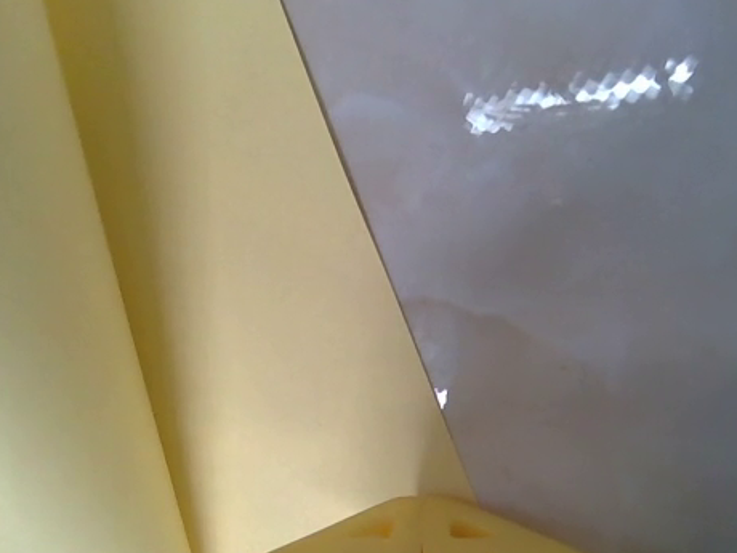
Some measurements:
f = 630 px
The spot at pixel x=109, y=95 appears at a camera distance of 9 centimeters.
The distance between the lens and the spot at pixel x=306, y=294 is 9 centimeters.
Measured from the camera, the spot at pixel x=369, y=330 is 9 centimeters away.
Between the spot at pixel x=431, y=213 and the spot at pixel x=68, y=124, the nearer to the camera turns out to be the spot at pixel x=431, y=213.
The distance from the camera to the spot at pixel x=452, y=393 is 8 centimeters.
